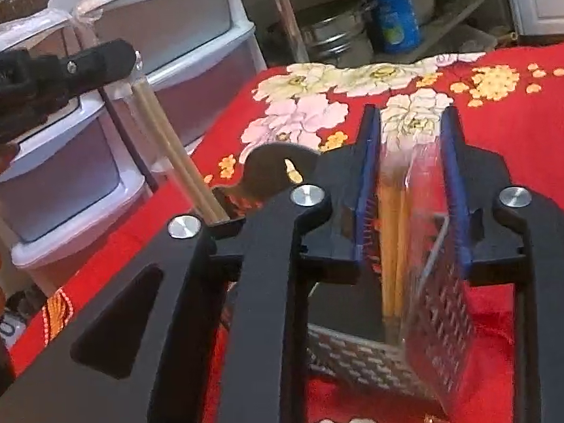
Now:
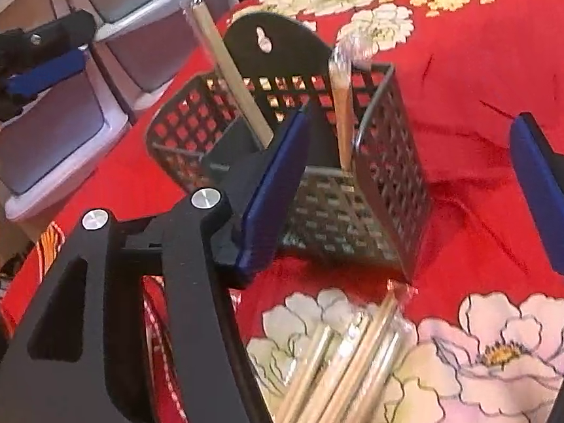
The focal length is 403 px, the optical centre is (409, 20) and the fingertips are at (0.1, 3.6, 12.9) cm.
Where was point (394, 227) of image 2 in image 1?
[435, 369]
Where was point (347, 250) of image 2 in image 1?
[382, 385]
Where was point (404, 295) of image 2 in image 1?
out of view
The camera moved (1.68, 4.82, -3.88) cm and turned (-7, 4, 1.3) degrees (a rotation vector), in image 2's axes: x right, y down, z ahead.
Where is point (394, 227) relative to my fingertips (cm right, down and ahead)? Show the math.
Match in image 1: (435, 369)
Lens distortion: too large to triangulate
Depth by eye ≈ 20.5 cm
Right of the camera ≈ -0.8 cm
Down from the camera ≈ 11.6 cm
Offset = (right, down, depth) - fingertips = (-0.8, 11.6, 20.5) - (0.1, 3.6, 12.9) = (-0.9, 8.0, 7.6) cm
If I closed now, would that point be between the fingertips? no
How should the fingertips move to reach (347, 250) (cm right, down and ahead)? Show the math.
Match in image 1: (382, 385)
Lens distortion: too large to triangulate
Depth by eye ≈ 22.7 cm
Right of the camera ≈ -4.0 cm
Down from the camera ≈ 14.8 cm
Offset = (right, down, depth) - fingertips = (-4.0, 14.8, 22.7) - (0.1, 3.6, 12.9) = (-4.1, 11.2, 9.8) cm
If I closed now, would that point be between the fingertips? no
